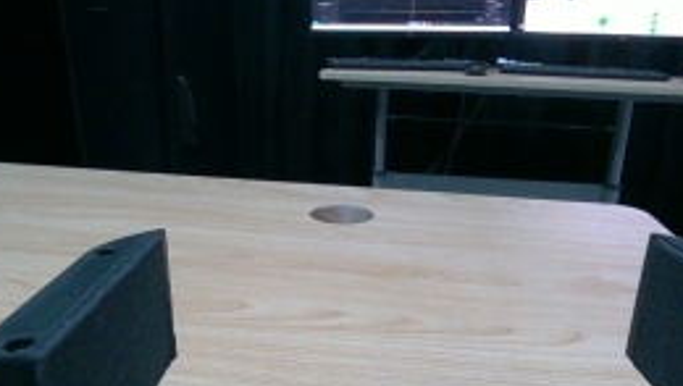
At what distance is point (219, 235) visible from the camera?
39.2 cm

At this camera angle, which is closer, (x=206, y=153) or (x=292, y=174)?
(x=206, y=153)

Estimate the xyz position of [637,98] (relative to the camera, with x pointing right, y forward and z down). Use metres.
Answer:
(0.682, 1.315, -0.217)

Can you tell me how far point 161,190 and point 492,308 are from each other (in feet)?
1.052

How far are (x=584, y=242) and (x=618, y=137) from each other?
151.6cm

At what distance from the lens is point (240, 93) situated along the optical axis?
2244 millimetres

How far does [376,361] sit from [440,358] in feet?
0.093

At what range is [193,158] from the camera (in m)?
1.797

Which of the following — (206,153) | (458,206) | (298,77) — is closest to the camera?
(458,206)

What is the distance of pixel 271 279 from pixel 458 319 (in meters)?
0.107

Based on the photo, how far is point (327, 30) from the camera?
1808 millimetres

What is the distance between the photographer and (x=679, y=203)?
6.710ft

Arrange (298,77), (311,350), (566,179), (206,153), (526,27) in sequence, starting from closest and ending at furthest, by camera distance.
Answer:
(311,350) < (526,27) < (206,153) < (566,179) < (298,77)

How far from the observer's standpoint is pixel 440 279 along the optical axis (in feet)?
1.081

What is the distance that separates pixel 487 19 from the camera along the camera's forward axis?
5.782 feet

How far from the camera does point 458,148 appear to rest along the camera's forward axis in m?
2.087

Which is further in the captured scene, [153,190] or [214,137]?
[214,137]

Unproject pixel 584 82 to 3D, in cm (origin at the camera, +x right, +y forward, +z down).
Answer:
(58.7, 138.2, -26.5)

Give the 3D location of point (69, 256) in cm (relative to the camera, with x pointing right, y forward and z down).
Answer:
(-16.7, 35.0, 3.9)

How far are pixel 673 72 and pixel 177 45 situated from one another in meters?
1.624

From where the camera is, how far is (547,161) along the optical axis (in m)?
2.044

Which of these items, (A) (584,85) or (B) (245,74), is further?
(B) (245,74)

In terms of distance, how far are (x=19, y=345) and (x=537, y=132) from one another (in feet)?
6.912
